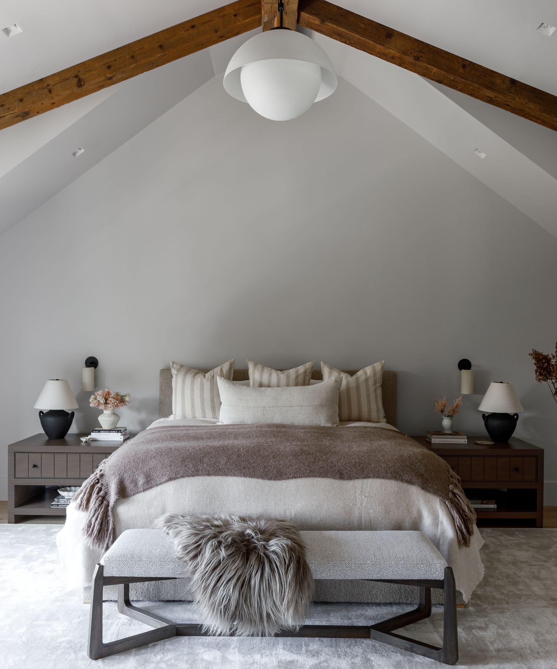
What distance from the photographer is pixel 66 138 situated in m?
3.45

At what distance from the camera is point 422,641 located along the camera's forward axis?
215cm

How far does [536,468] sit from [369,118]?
289 cm

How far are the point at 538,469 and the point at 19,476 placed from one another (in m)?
3.51

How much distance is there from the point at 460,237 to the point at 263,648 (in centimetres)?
328

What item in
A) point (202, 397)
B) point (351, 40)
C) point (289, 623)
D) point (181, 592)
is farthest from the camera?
point (202, 397)

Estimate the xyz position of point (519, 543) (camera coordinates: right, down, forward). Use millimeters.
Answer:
(1492, 1292, 3307)

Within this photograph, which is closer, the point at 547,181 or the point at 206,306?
the point at 547,181

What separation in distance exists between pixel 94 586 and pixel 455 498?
1577 mm

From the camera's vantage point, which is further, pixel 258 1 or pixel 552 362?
pixel 552 362

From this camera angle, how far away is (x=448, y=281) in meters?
4.23

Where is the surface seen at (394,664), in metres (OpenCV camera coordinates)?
(0.44, 1.24, 2.02)

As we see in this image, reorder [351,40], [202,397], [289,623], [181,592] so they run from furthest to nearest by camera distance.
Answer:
[202,397], [351,40], [181,592], [289,623]

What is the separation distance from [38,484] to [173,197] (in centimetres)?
235

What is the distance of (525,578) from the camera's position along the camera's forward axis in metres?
2.79

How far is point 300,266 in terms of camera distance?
4282mm

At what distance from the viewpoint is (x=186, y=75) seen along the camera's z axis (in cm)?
399

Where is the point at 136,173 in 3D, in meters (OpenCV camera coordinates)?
(-1.13, -1.28, 4.28)

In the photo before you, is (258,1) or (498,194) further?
(498,194)

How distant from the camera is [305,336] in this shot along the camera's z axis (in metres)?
4.27

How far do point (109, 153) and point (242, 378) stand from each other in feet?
6.77

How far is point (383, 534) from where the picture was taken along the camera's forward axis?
2.20m

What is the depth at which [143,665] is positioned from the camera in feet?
6.58
